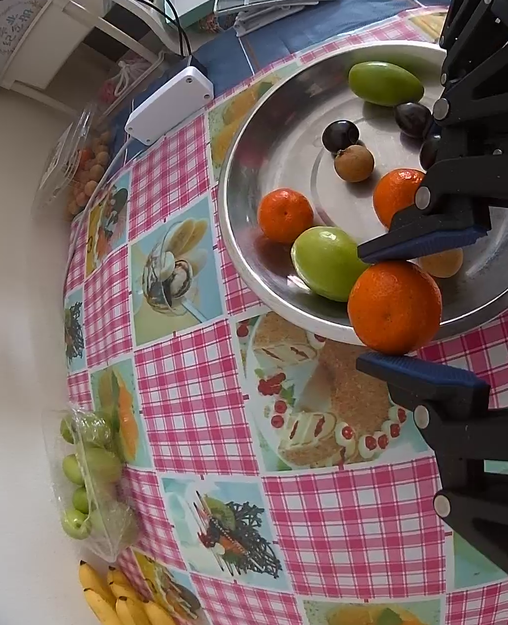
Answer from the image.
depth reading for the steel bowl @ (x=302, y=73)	7.4 in
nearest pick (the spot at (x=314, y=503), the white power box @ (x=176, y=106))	the spot at (x=314, y=503)
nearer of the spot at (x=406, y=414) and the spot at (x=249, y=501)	the spot at (x=406, y=414)
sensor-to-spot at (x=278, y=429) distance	7.8 in
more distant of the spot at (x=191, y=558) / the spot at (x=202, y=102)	the spot at (x=202, y=102)
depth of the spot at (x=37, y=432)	12.7 in
